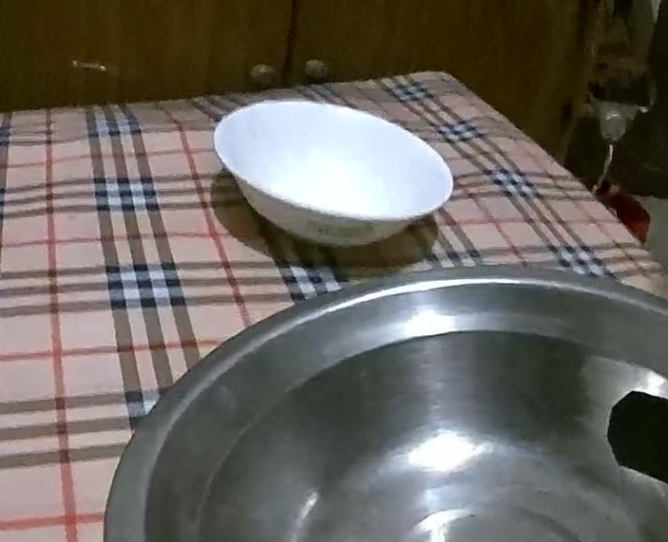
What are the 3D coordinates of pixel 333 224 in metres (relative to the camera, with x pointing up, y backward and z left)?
(0.026, -0.400, 0.000)

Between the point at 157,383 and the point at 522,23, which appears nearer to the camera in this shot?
the point at 157,383

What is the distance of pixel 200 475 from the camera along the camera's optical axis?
158mm

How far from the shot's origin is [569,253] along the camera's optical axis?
1.624 feet

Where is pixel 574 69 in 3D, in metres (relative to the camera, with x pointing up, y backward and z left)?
(0.261, -0.841, -0.308)

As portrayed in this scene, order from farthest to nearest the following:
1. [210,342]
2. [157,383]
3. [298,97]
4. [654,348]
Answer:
[298,97] → [210,342] → [157,383] → [654,348]

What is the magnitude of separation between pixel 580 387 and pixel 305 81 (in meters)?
0.61

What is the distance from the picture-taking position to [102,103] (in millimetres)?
692

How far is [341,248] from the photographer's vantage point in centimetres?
45.0

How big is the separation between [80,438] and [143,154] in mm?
265

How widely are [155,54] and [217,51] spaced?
6.3cm

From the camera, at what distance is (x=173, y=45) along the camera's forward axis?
68.4 centimetres

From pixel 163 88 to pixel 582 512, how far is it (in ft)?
2.06

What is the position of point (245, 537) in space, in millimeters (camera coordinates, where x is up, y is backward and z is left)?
(-65, -162, 21)

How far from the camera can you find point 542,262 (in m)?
0.48

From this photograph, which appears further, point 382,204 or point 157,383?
point 382,204

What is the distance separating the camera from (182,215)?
1.461 ft

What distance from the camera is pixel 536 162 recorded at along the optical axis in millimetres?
607

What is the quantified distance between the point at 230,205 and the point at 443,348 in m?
0.29

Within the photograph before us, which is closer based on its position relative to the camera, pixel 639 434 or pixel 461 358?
pixel 639 434

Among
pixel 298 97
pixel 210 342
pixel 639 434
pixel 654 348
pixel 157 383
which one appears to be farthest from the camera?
pixel 298 97

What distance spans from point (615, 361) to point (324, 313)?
8.7 centimetres

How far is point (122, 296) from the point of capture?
36.7cm
